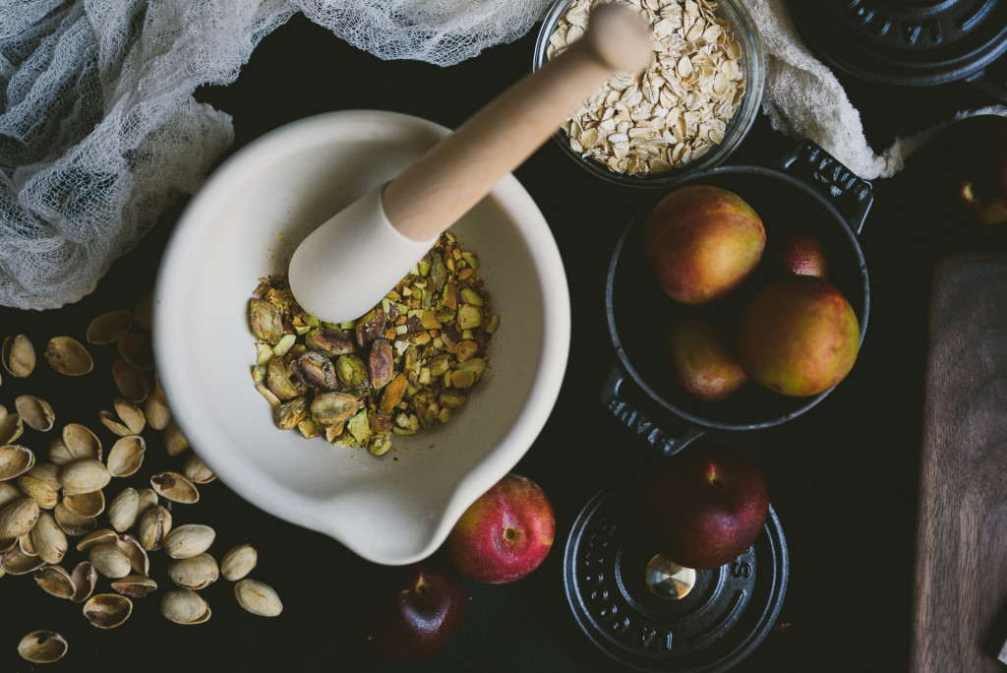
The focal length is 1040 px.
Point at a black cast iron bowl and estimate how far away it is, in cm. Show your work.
Position in the image: (649, 308)
Edge pixels: (622, 423), (840, 163)
Span in the image = √((840 − 622)² + (423 − 163)²) = 339 px
Actual span ≈ 13.6 cm
Depth = focal length × actual span / span in the image = 1040 × 13.6 / 339 = 41.7 cm
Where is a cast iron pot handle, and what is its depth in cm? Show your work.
Position in the image: (831, 181)
Edge pixels: (792, 150), (866, 212)
Span in the image = √((866 − 792)² + (212 − 150)²) = 97 px
Actual span ≈ 3.9 cm
Depth = focal length × actual span / span in the image = 1040 × 3.9 / 97 = 41.8 cm
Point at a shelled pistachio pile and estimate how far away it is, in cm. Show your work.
Position in the image: (376, 353)
Edge pixels: (261, 392), (497, 316)
Span in the image = √((497 − 261)² + (392 − 316)²) = 248 px
Actual span ≈ 9.7 cm
Depth = focal length × actual span / span in the image = 1040 × 9.7 / 248 = 40.7 cm
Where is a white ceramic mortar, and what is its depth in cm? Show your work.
Position in the image: (222, 336)
Edge pixels: (226, 163), (468, 502)
Span in the image = √((468 − 226)² + (502 − 163)²) = 417 px
Actual span ≈ 15.1 cm
Depth = focal length × actual span / span in the image = 1040 × 15.1 / 417 = 37.7 cm
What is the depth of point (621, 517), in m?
0.462
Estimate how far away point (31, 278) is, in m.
0.429
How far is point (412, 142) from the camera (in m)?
0.369
